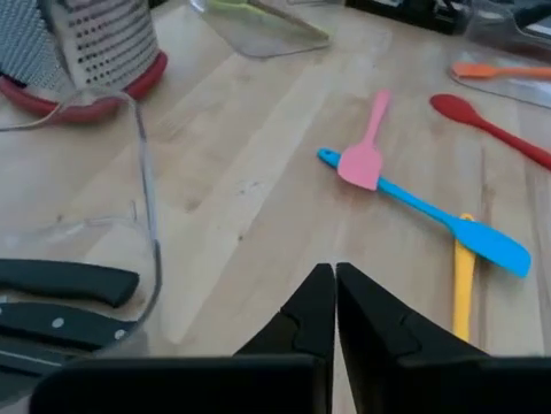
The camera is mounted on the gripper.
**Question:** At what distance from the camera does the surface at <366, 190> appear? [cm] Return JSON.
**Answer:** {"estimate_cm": 33.9}

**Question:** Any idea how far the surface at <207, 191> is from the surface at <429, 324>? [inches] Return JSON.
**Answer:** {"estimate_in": 10.6}

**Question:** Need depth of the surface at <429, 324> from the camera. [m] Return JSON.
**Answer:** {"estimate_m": 0.066}

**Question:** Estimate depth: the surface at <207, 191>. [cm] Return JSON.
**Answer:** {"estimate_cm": 32.0}

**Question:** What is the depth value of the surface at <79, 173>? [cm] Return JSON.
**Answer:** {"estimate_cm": 32.1}

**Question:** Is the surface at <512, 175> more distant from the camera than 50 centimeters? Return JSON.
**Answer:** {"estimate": false}

